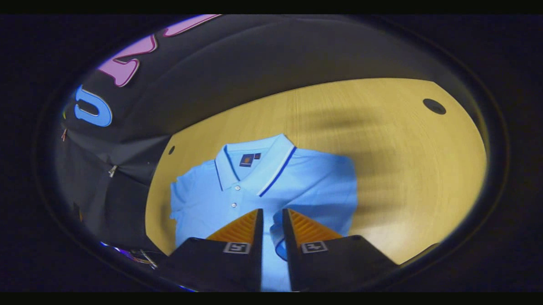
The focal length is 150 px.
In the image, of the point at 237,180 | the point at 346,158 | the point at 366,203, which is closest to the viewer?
the point at 366,203

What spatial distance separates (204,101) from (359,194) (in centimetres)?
46.0

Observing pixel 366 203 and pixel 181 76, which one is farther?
pixel 181 76

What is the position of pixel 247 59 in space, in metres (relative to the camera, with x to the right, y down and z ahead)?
(-0.049, -0.216, 0.237)

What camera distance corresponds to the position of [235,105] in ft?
1.435

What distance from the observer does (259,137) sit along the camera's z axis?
327 mm

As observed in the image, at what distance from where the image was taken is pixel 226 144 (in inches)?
13.78

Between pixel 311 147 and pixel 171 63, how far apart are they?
0.347 m

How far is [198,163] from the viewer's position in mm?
401

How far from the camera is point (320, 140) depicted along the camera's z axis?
24.7 centimetres

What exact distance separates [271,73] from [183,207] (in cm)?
45.3

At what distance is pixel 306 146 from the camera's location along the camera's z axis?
0.254 metres

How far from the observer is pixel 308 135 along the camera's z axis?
26.4cm

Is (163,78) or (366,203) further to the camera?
(163,78)

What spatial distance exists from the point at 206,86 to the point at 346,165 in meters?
0.367

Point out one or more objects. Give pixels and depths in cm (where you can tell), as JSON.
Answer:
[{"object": "dark-edged sleeve cuff", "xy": [277, 250]}, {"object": "yellow table", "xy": [410, 169]}, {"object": "light blue polo shirt", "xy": [306, 182], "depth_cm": 21.0}]

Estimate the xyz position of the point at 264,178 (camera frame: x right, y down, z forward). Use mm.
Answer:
(-12, 51, 245)

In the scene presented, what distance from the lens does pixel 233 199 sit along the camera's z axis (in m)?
0.259
